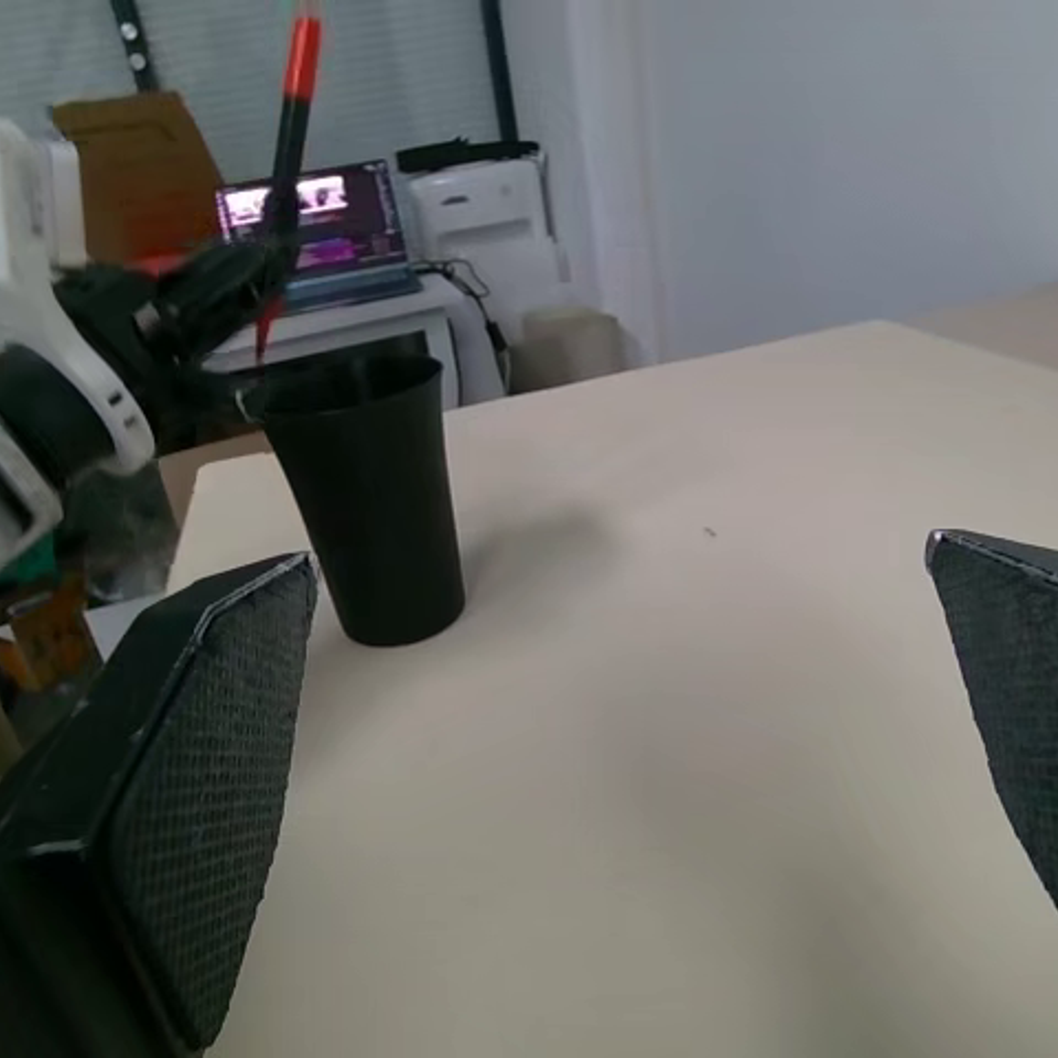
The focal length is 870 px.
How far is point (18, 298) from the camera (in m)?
0.267
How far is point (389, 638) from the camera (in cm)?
38.1
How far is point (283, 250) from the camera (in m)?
0.347
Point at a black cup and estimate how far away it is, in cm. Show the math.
Pixel: (386, 556)
Endpoints: (346, 354), (375, 643)
Apparent size = √((375 − 346)² + (643 − 354)²) = 290 px
True size ≈ 13.2 cm
Depth = focal length × true size ÷ apparent size = 870 × 13.2 ÷ 290 = 39.6 cm
